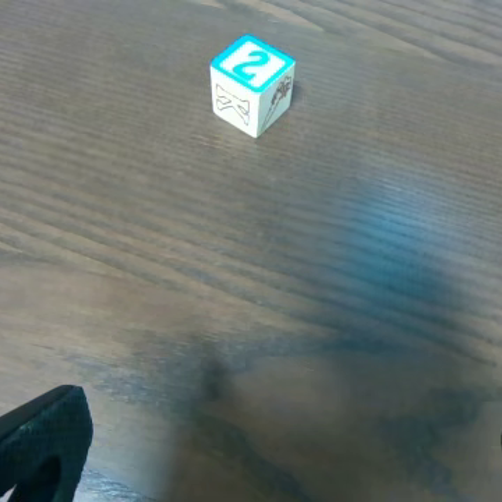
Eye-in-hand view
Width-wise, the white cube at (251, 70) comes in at 4cm.
